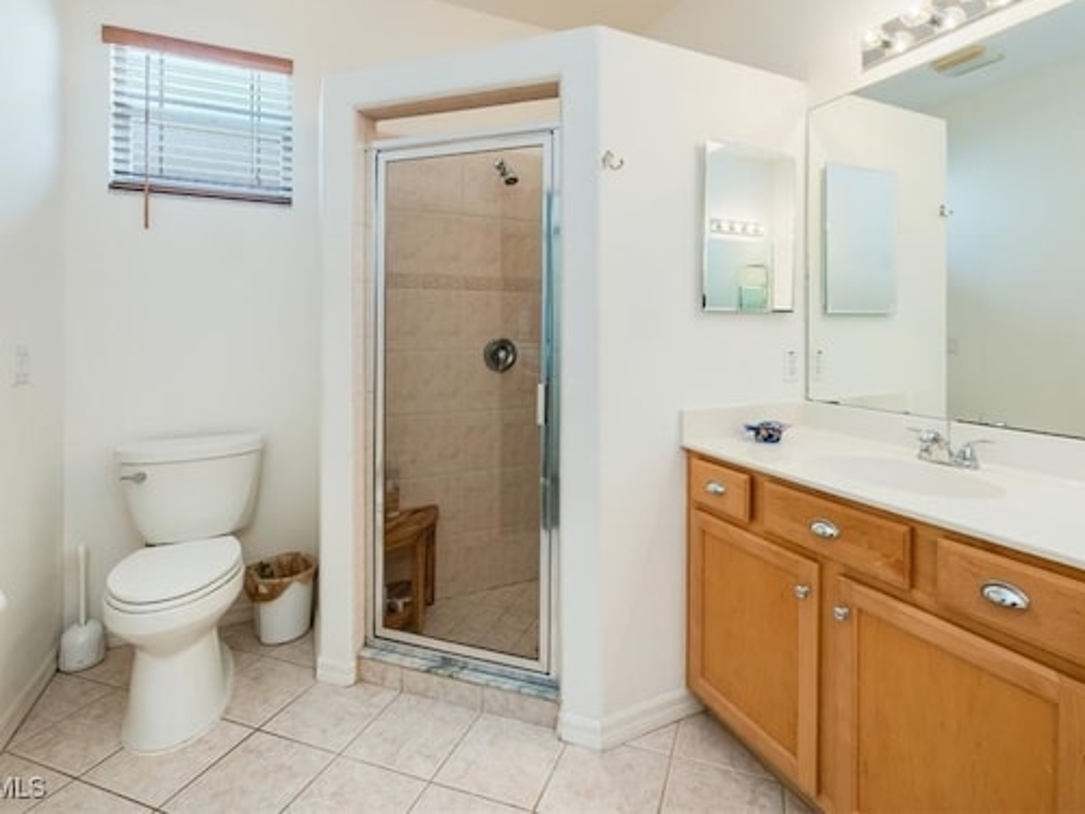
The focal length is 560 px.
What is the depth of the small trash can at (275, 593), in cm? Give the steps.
Edge pixels: (281, 553), (281, 645)
Physical size ≈ 35.2 cm
Size in pixels = 645 − 553 = 92 px
Depth = focal length × physical size / size in pixels = 560 × 35.2 / 92 = 214.3 cm
